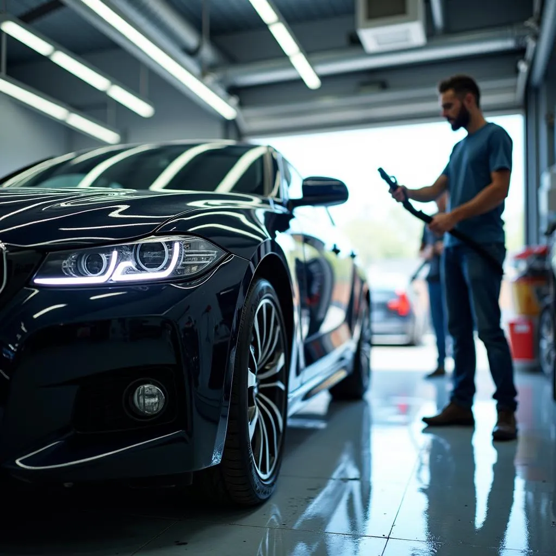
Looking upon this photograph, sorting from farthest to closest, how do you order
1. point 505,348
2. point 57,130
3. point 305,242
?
point 57,130 > point 505,348 > point 305,242

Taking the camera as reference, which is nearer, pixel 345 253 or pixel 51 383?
pixel 51 383

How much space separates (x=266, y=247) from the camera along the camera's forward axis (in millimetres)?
1967

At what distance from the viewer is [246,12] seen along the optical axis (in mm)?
9727

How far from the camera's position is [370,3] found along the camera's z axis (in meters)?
6.71

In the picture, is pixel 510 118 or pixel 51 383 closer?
pixel 51 383

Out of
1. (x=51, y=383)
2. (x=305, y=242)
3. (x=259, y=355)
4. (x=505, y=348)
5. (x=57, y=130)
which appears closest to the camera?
(x=51, y=383)

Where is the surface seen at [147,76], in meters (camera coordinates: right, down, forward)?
(-2.26, -3.49, 11.38)

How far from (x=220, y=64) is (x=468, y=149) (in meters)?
7.59

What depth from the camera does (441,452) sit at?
2.79 m

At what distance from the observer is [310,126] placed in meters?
10.8

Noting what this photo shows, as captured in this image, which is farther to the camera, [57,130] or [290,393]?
[57,130]

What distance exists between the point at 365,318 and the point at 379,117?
6.76m

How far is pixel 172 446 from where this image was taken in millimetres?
1527

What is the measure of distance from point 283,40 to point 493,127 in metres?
4.40

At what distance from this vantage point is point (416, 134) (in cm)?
1055

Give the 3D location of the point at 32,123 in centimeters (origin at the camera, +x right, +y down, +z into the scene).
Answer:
(-442, -278, 1186)

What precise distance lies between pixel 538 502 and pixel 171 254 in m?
1.41

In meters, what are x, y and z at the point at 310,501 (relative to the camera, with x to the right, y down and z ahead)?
(0.10, 0.70, 2.07)

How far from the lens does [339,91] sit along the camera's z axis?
10328 mm

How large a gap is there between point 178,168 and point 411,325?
22.3 ft

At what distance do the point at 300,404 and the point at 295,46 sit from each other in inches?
220

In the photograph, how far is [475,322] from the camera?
3197mm
